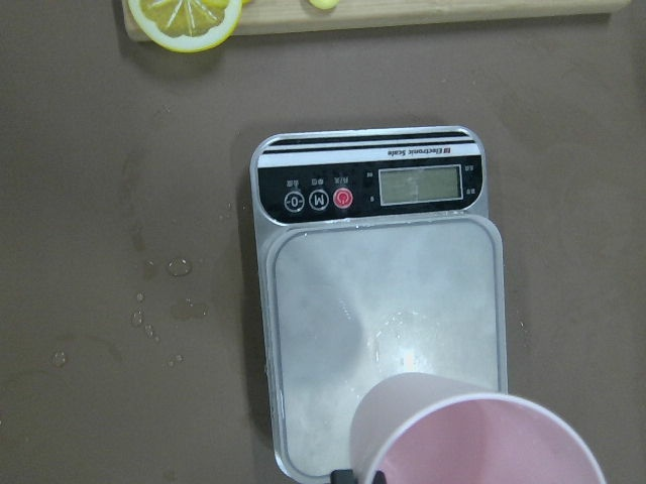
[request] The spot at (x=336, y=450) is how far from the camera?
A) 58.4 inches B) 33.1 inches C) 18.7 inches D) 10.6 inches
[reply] D) 10.6 inches
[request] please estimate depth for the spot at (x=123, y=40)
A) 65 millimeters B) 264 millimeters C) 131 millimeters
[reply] B) 264 millimeters
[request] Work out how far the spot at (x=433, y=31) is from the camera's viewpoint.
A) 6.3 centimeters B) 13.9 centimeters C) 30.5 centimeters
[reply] C) 30.5 centimeters
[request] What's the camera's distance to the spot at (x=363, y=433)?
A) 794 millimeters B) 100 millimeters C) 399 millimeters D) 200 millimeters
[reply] D) 200 millimeters
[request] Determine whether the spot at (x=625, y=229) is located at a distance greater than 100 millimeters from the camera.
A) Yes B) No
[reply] A) Yes
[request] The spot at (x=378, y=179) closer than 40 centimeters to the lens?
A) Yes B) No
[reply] A) Yes
